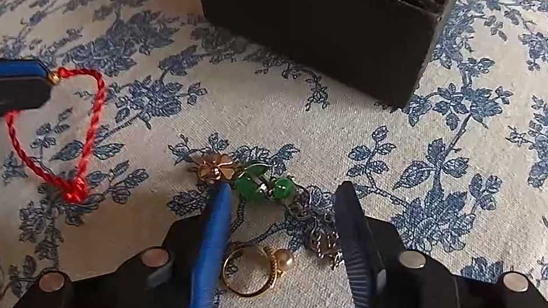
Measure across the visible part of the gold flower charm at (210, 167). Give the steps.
True size: about 1.6 cm
Edges: (196, 171), (234, 163)
Size in pixels = sqrt((234 - 196)^2 + (171 - 163)^2) = 39 px
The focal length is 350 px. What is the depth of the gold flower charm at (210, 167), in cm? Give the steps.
Distance from the camera = focal length * true size / size in pixels = 350 * 1.6 / 39 = 14.4 cm
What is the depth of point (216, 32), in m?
0.197
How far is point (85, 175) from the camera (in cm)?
14.0
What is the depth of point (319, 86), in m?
0.171
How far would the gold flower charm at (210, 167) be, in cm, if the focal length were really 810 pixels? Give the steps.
Distance from the camera = focal length * true size / size in pixels = 810 * 1.6 / 39 = 33.2 cm
